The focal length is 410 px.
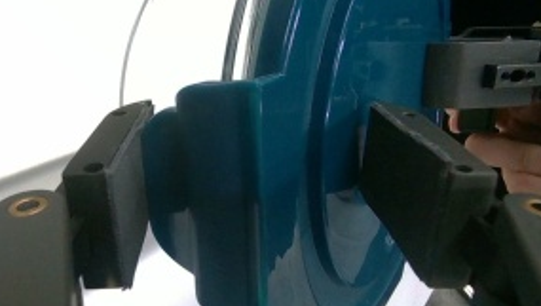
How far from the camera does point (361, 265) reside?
0.14 meters

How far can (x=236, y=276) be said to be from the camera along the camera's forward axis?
9.2 centimetres

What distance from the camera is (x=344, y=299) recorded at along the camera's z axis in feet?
0.45

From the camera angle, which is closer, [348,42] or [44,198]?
[44,198]

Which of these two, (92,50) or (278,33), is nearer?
(278,33)

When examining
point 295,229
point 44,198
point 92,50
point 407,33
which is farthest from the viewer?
point 92,50

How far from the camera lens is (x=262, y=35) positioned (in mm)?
89

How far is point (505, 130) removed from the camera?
227 millimetres

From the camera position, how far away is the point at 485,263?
7.9 centimetres

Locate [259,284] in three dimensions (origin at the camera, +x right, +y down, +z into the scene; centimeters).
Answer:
(-0.3, 2.8, 9.0)

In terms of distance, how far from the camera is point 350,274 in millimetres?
134

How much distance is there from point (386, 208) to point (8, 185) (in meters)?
0.33

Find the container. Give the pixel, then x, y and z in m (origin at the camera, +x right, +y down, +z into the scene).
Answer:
[361, 57], at (0.024, -0.025, 0.112)

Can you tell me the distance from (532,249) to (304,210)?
0.05 meters

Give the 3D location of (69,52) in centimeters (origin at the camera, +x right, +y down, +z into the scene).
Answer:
(-21.8, -10.9, 42.6)

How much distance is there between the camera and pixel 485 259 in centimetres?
7.9

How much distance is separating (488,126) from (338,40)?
162mm

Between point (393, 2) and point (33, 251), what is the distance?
11.8 cm
